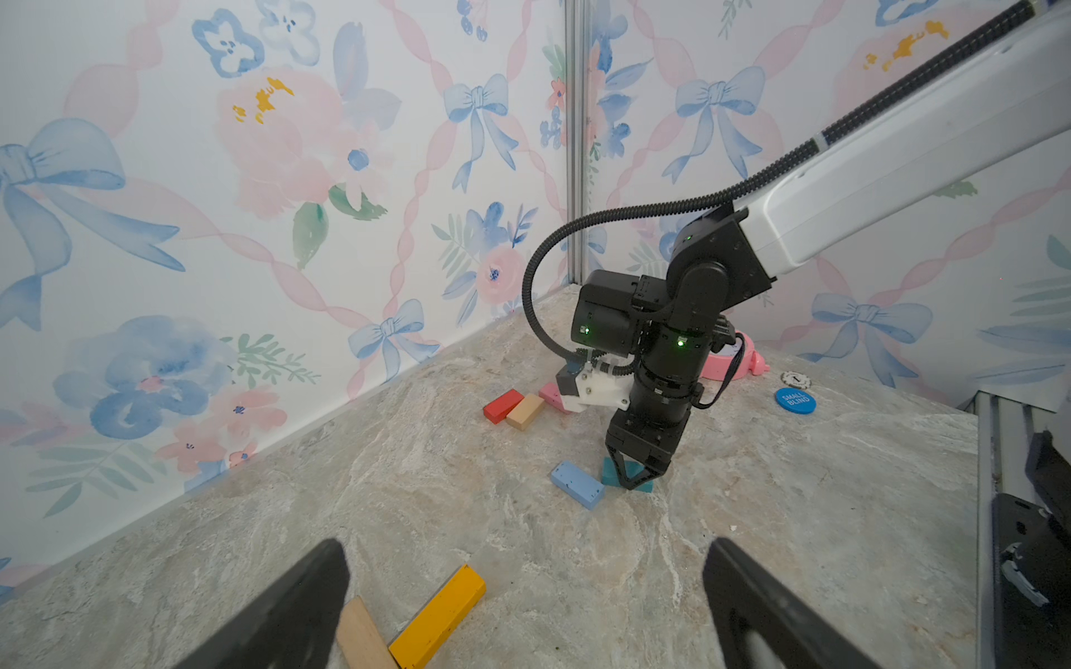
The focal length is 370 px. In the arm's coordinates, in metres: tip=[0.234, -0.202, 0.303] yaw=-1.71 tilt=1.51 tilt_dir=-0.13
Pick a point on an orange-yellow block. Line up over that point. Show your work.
Orange-yellow block: pixel (440, 615)
Spot straight below the gripper: below the picture
Offset right in the picture ≈ -0.101 m
Offset up in the picture ≈ 0.118 m
Picture right, in the arm's axes = (cos(yaw), sin(yaw)) = (cos(-1.71), sin(-1.71)) = (-0.139, -0.990)
Picture up, in the arm's axes = (-sin(yaw), cos(yaw)) = (0.990, -0.139)
Move = offset right × picture right + offset up × picture up = -0.101 × (-0.139, -0.990) + 0.118 × (0.990, -0.139) = (0.131, 0.084) m
New position = tip + move = (0.234, -0.202) + (0.131, 0.084) = (0.365, -0.118) m
Distance to move = √(0.131² + 0.084²) = 0.156 m
Lined up to begin with (within 0.02 m)? 0.156 ≥ 0.02, so no
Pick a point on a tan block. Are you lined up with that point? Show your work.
Tan block: pixel (361, 635)
Spot straight below the gripper: below the picture
Offset right in the picture ≈ -0.170 m
Offset up in the picture ≈ 0.105 m
Picture right, in the arm's axes = (cos(yaw), sin(yaw)) = (cos(-1.71), sin(-1.71)) = (-0.139, -0.990)
Picture up, in the arm's axes = (-sin(yaw), cos(yaw)) = (0.990, -0.139)
Move = offset right × picture right + offset up × picture up = -0.170 × (-0.139, -0.990) + 0.105 × (0.990, -0.139) = (0.128, 0.154) m
New position = tip + move = (0.234, -0.202) + (0.128, 0.154) = (0.362, -0.048) m
Distance to move = √(0.128² + 0.154²) = 0.200 m
Lined up (within 0.02 m)? 0.200 ≥ 0.02, so no
